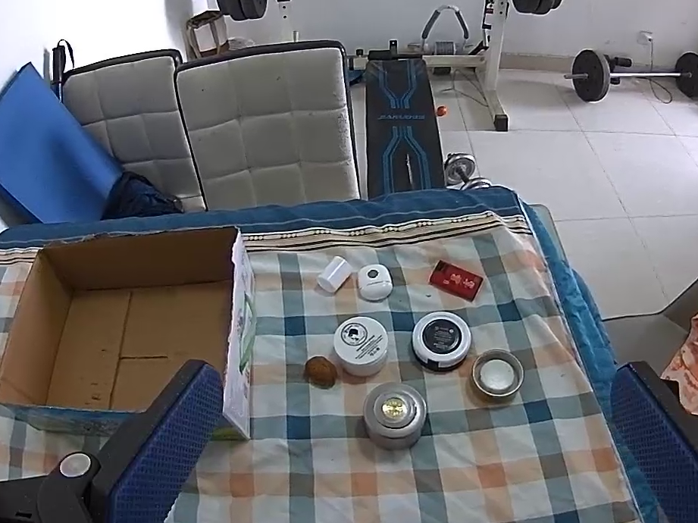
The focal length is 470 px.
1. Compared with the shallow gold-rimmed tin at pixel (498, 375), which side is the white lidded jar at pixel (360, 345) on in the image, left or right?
left
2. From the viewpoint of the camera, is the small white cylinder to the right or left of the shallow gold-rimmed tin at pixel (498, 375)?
left
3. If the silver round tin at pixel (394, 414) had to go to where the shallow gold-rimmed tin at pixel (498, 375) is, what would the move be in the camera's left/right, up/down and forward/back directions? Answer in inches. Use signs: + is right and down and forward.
[+4.9, -0.9, +2.5]
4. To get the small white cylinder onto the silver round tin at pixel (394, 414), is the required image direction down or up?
down
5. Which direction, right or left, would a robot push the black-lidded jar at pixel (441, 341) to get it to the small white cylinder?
left
